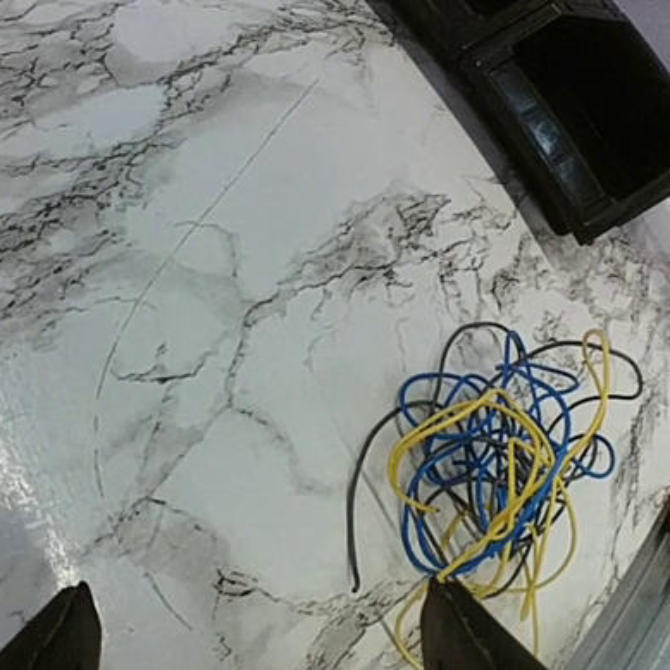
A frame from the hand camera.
Operator: How far must the end effector travel sideways and vertically to aim directly at the black three-compartment bin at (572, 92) in meters?
Robot: right 0.241 m, up 0.084 m
Operator: Compute the depth of the black three-compartment bin in camera coordinates. (in meters)
Robot: 0.379 m
